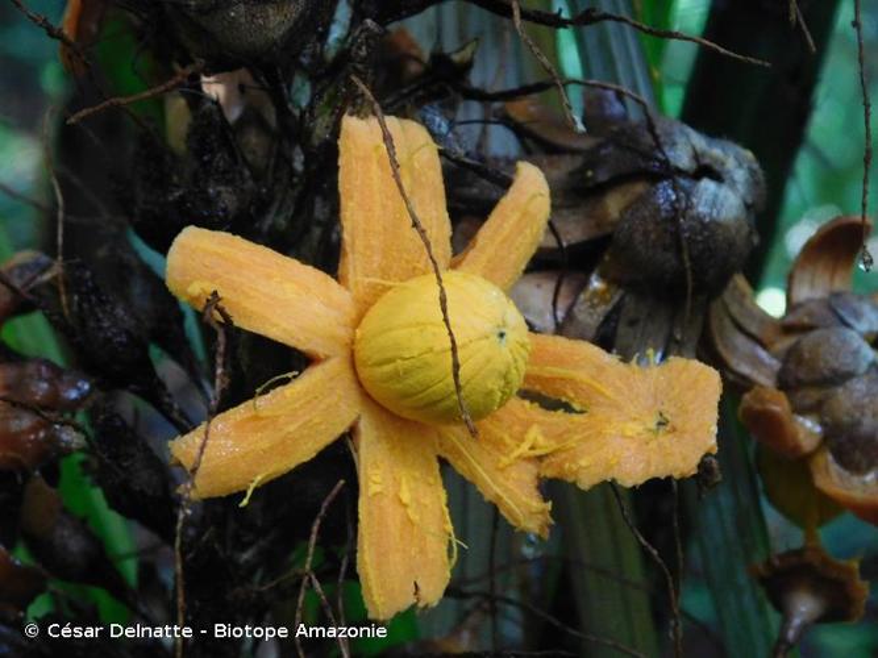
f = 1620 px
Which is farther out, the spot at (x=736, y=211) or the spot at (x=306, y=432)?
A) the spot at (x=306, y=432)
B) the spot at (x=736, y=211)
B)
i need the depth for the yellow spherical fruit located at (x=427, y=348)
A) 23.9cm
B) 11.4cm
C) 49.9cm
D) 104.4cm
A)
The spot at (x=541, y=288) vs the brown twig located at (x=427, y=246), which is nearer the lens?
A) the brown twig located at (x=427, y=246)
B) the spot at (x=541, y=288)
A)
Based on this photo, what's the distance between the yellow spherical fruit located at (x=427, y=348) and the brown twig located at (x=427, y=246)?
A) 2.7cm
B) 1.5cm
B)
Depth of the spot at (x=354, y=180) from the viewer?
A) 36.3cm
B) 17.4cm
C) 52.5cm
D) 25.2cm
D)
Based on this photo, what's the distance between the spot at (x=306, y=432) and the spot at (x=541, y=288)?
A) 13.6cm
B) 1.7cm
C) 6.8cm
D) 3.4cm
C)
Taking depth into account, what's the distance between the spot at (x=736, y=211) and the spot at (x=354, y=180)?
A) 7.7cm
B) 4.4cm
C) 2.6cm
A)
